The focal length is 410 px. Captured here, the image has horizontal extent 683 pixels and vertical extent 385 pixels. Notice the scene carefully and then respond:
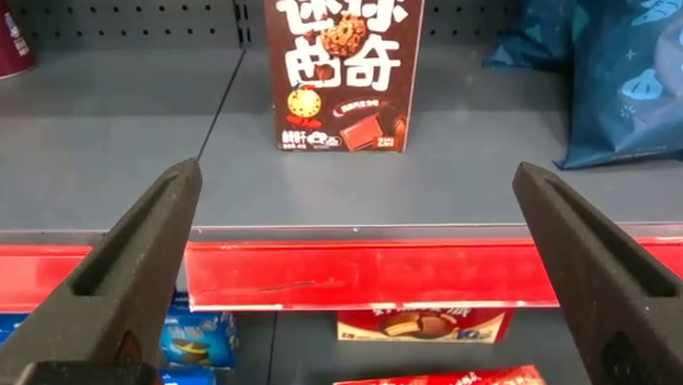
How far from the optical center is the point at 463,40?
41.9 centimetres

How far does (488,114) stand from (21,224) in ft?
1.053

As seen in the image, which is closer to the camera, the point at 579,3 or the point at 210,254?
the point at 210,254

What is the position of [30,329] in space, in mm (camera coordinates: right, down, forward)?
(-51, 23, 66)

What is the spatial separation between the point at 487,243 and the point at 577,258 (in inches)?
5.20

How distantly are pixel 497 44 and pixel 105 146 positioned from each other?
34.5 cm

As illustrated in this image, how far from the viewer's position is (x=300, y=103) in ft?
0.844

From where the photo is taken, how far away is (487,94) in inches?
13.27

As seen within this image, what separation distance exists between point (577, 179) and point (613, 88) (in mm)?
58

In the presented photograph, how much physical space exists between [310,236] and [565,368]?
1.700ft

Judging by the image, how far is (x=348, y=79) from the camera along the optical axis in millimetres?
246

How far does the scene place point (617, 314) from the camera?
79 millimetres

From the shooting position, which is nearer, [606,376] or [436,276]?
[606,376]

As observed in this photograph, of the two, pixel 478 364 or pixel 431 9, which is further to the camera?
pixel 478 364

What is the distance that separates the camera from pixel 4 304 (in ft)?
0.769

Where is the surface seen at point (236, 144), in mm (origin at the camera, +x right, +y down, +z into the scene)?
(-74, -34, 287)

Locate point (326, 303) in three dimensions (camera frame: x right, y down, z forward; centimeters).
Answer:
(-0.9, 6.2, 23.1)

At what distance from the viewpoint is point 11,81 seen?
36.7cm

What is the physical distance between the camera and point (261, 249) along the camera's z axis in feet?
0.726

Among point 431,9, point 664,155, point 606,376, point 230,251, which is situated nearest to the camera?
point 606,376

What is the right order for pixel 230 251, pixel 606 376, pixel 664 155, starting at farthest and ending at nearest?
pixel 664 155, pixel 230 251, pixel 606 376

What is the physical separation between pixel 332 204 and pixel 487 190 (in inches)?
3.70

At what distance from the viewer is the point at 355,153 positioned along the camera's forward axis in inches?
10.91
